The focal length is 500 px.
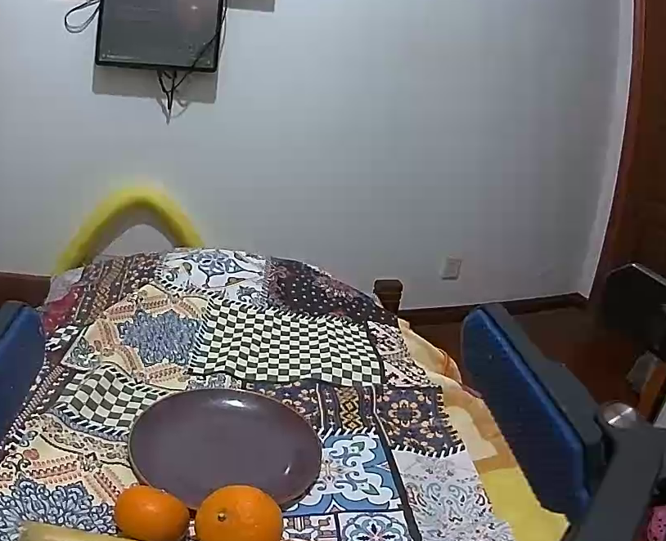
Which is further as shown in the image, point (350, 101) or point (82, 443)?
point (350, 101)

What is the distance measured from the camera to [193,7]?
1341 millimetres

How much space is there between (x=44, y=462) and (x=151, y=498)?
0.438 feet

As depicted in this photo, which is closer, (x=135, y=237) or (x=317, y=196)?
(x=135, y=237)

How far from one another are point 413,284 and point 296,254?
532 millimetres

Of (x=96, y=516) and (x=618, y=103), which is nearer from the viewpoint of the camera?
(x=96, y=516)

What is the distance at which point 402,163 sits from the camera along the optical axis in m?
1.84

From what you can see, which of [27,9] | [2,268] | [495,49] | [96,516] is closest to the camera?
[96,516]

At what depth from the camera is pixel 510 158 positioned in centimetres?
198.9

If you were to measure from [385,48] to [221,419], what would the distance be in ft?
4.87

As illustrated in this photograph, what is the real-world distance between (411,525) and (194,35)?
4.708 ft

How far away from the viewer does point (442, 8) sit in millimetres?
1655

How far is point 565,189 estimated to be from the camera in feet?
7.07

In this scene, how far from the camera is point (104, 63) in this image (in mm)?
1334

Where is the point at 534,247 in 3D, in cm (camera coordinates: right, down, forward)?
(94.1, -7.2, 222.4)

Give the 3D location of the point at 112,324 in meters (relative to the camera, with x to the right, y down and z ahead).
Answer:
(-0.314, 0.088, 0.683)

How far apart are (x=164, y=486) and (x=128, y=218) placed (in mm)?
1338

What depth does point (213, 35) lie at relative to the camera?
1.39m

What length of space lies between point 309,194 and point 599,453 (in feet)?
5.68

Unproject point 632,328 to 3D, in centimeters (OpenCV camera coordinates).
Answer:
(8.2, 2.0, 12.1)

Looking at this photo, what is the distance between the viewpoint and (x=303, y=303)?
0.89 metres

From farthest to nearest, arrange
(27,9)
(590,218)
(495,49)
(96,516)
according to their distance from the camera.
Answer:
(590,218) → (495,49) → (27,9) → (96,516)

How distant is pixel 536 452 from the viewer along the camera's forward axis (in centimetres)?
9.0
